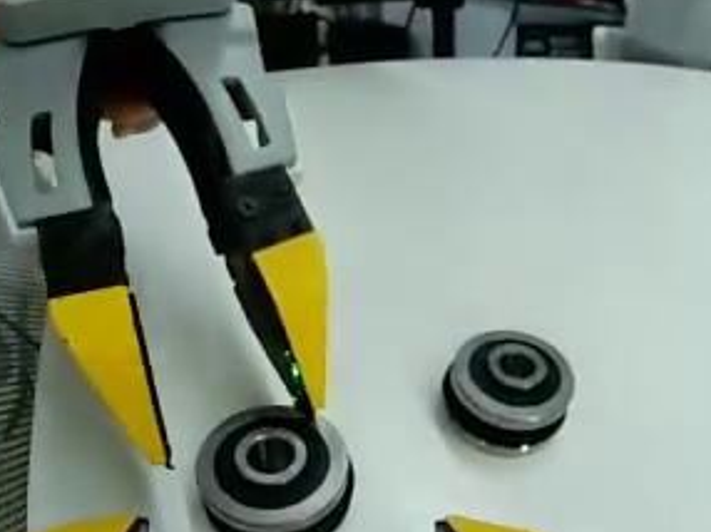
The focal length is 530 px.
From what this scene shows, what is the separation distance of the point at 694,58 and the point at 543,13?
0.700 m

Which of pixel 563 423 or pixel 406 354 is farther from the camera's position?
pixel 406 354

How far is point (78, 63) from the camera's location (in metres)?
0.125

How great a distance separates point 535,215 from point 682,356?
12.5 cm

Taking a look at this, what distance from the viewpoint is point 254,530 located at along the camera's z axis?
4.61 inches

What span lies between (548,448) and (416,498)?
4.8 cm

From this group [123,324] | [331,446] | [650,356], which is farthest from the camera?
[650,356]

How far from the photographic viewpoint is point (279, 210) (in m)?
0.141

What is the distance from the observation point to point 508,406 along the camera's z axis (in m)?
0.151

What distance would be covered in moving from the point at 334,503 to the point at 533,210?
0.727ft

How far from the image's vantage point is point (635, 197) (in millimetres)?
319

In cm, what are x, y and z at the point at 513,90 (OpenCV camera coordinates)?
(17.5, -18.8, 53.3)

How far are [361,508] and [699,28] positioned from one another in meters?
2.393

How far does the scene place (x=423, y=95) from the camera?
49.5 cm

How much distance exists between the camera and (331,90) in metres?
0.504

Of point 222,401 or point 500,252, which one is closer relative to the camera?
point 222,401

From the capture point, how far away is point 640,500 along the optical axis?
137mm

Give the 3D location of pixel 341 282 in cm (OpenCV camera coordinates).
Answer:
(-0.6, 0.7, 23.1)

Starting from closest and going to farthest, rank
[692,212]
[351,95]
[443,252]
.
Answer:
[443,252]
[692,212]
[351,95]

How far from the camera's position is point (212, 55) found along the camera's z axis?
14.8 centimetres

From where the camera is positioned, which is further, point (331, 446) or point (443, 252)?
point (443, 252)

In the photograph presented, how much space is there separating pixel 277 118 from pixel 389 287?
0.103 metres

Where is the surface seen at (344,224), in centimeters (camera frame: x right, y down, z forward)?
(-0.6, -2.1, 27.4)
